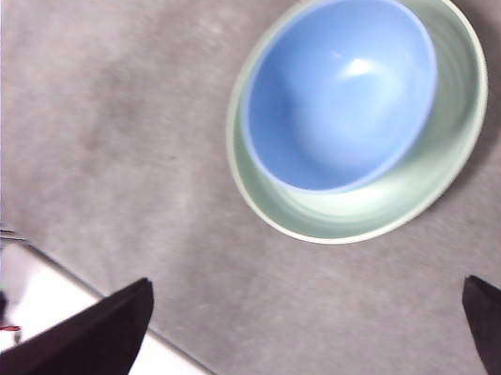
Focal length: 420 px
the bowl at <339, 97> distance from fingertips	23 cm.
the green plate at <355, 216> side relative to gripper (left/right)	Right.
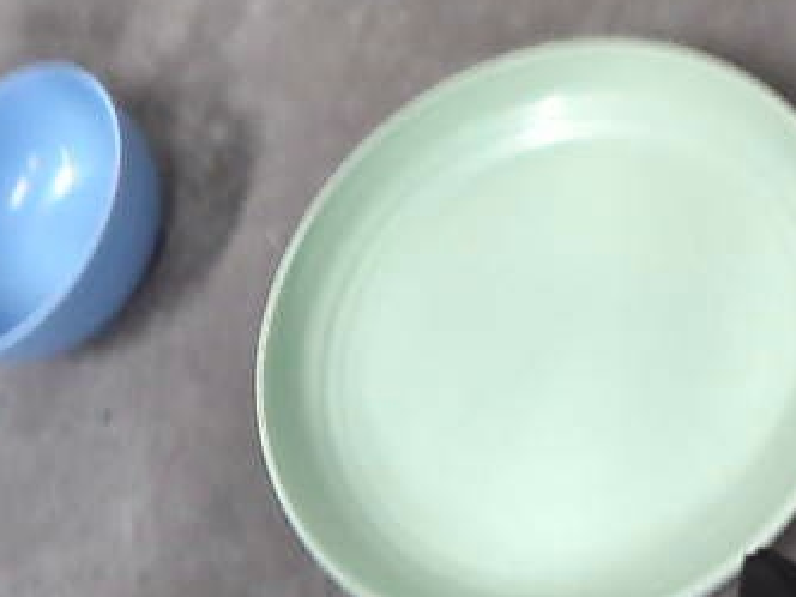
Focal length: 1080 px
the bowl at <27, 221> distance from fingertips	43 cm.
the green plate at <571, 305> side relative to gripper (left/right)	Right.
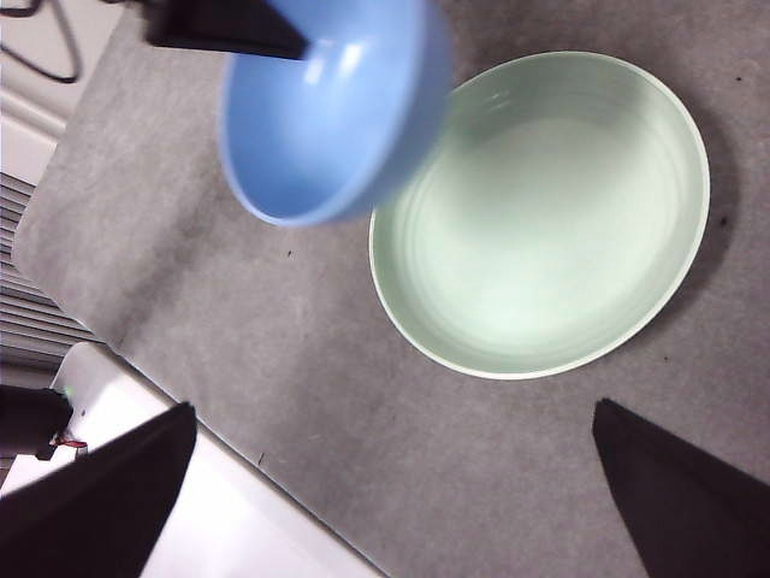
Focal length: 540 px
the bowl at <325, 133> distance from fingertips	25 cm.
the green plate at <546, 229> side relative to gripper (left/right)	Right.
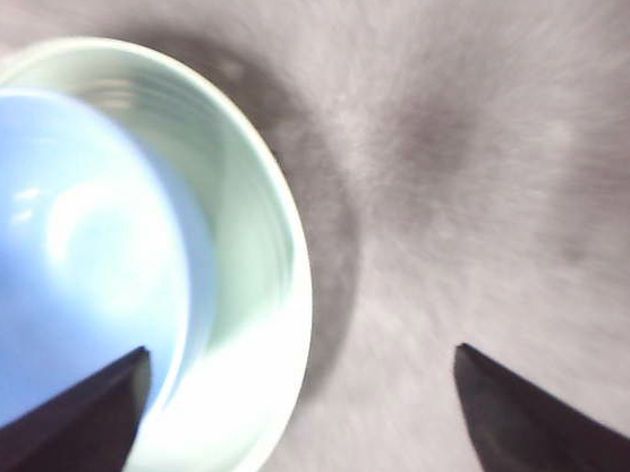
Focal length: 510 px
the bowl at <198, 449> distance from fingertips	11 cm.
